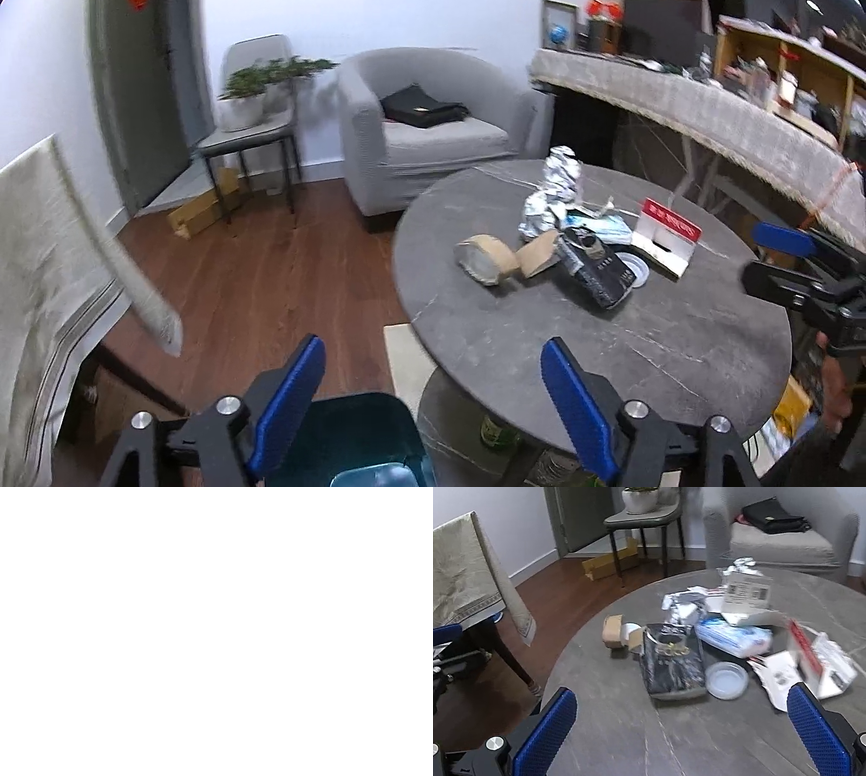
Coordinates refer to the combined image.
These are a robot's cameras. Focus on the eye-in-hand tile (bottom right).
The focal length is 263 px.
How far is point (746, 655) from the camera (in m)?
0.255
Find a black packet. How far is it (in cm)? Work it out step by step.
Location: (673, 669)
Endpoints: (641, 664), (703, 657)
Apparent size = sqrt((703 - 641)^2 + (664 - 657)^2) = 62 px
Actual size ≈ 5.9 cm
Depth = focal length * actual size / apparent size = 263 * 5.9 / 62 = 25.0 cm
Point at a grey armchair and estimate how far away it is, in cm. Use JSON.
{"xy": [782, 547], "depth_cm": 103.9}
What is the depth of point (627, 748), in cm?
19.5
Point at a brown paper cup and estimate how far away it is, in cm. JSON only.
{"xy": [616, 630], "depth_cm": 28.7}
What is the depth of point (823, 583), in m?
0.404
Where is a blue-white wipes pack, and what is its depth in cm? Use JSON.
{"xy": [735, 639], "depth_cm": 26.1}
